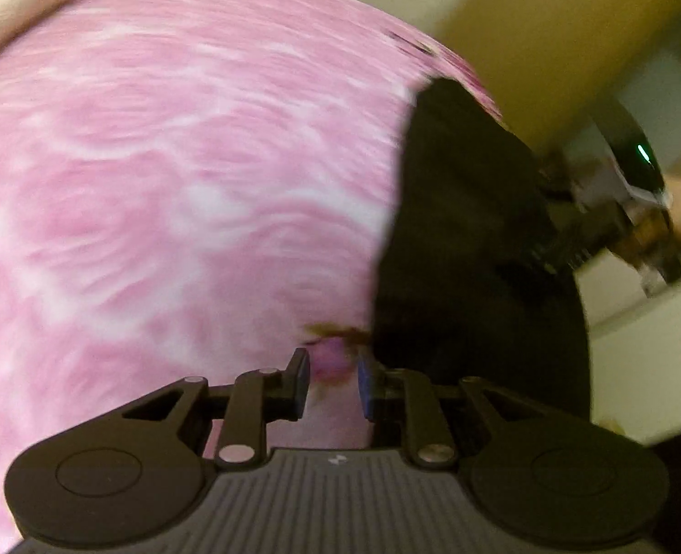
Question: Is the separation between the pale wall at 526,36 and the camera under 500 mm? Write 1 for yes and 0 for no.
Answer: 0

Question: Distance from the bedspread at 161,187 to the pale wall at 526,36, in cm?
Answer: Roughly 140.8 cm.

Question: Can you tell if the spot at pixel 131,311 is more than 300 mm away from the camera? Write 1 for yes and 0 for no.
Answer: 0

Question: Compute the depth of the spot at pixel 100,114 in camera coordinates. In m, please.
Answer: About 0.222 m from the camera.

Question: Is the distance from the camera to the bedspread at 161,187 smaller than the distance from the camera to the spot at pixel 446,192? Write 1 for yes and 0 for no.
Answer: 1

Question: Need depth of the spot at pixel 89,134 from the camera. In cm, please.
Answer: It's 21.0 cm away.

